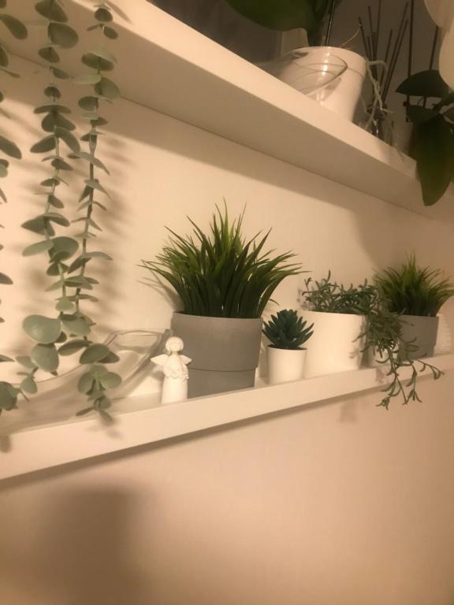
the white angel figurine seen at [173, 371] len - 3 in
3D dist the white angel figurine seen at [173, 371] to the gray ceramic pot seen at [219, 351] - 2 in
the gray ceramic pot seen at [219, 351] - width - 4 in
